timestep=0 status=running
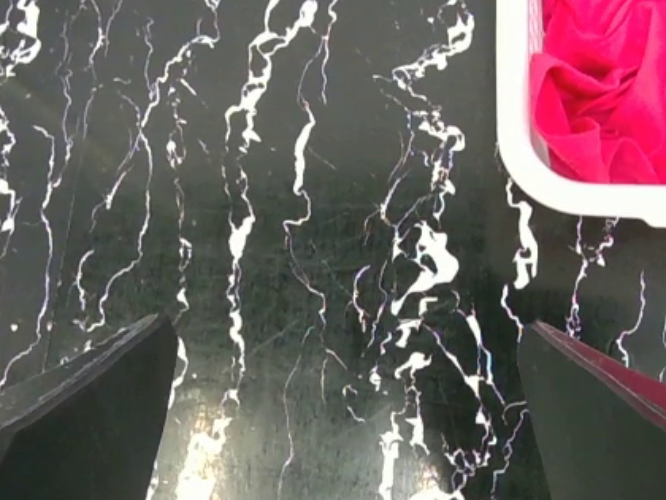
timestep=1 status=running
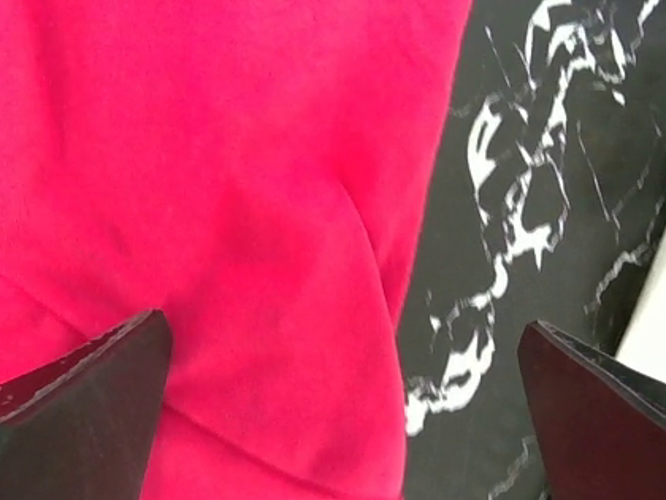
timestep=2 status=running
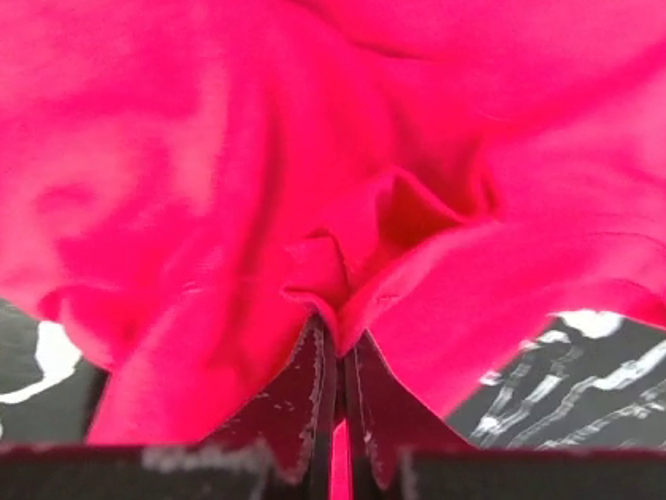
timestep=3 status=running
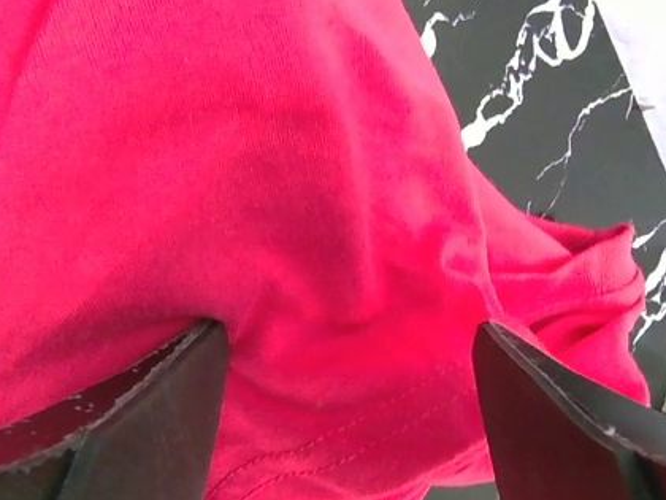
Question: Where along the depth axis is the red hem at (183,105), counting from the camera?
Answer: 11.8 centimeters

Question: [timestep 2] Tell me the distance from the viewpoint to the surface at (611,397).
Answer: 30.7 centimeters

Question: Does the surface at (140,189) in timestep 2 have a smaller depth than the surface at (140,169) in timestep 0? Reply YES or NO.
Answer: YES

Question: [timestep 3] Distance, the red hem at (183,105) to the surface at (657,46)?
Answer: 18.8 centimeters

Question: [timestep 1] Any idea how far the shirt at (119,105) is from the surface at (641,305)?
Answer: 19.3 centimeters

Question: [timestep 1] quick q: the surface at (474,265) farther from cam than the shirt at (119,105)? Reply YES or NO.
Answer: YES

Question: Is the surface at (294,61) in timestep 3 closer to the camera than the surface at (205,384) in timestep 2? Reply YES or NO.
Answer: YES

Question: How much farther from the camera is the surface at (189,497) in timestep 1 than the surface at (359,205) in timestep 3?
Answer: 2.0 centimeters

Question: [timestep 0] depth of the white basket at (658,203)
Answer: 25.3 centimeters

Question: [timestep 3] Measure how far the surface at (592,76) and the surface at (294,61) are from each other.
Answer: 14.9 centimeters

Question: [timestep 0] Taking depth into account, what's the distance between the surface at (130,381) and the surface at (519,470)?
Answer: 27.6 centimeters

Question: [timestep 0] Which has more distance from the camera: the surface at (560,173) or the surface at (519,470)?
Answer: the surface at (519,470)

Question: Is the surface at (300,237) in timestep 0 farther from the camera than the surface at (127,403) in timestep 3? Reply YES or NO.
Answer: YES

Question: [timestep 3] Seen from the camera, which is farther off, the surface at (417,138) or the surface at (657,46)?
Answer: the surface at (657,46)

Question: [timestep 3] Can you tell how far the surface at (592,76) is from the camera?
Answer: 22.7 centimeters

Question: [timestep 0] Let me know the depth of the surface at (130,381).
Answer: 12.2 centimeters

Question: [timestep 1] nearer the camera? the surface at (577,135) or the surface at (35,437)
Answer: the surface at (35,437)

